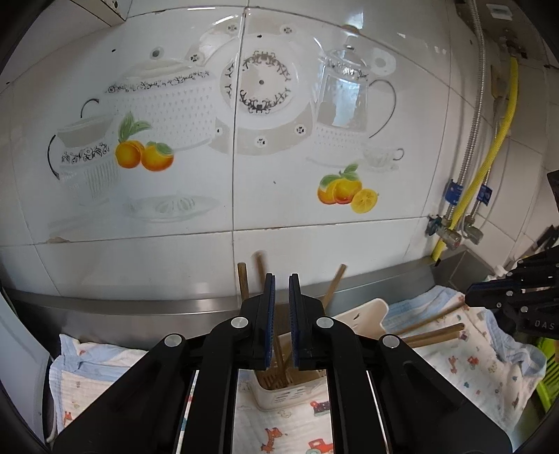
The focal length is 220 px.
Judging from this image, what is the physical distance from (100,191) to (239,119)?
17.0 cm

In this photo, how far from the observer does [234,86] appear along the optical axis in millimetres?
167

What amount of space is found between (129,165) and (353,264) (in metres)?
0.34

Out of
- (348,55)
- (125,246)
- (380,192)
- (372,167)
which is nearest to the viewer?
(348,55)

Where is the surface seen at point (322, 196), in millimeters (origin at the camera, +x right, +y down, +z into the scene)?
(49, -36, 257)

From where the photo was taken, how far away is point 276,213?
9.87 inches

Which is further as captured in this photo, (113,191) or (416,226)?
(416,226)

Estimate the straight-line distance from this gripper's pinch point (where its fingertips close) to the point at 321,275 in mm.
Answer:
215

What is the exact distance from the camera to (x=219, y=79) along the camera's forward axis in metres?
0.16

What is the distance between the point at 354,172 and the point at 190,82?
212 millimetres

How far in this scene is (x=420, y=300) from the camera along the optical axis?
17.52 inches

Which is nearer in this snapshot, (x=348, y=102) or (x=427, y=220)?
(x=348, y=102)

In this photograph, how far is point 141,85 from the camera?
0.446ft

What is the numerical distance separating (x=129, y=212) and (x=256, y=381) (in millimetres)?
220

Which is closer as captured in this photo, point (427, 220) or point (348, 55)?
point (348, 55)

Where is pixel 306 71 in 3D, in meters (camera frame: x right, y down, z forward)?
(0.025, -0.156, 0.175)

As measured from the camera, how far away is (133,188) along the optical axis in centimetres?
18.4

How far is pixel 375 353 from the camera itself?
0.07m

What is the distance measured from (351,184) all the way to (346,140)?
0.190 feet

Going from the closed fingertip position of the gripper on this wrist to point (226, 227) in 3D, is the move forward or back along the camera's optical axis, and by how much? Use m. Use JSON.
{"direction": "forward", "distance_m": 0.111}

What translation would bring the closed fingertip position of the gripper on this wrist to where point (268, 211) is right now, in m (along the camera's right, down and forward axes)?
(-0.015, -0.051, 0.116)

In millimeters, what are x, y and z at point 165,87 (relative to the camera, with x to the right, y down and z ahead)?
(-107, -127, 146)

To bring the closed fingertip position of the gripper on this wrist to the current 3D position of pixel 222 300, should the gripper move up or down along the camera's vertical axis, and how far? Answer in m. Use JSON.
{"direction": "down", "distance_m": 0.072}

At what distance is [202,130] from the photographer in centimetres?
18.0

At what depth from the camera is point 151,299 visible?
260mm

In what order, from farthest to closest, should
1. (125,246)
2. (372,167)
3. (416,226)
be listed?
(416,226), (372,167), (125,246)

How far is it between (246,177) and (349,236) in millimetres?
175
